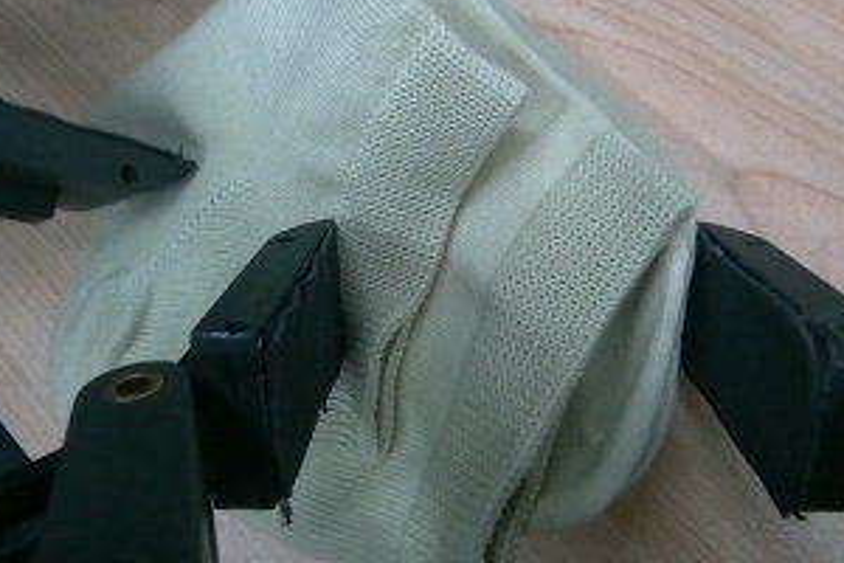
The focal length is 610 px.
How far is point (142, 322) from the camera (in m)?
0.09
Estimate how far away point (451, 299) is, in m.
0.08
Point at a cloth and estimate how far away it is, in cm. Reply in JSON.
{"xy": [364, 99], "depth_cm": 8.3}
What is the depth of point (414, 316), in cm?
8.6
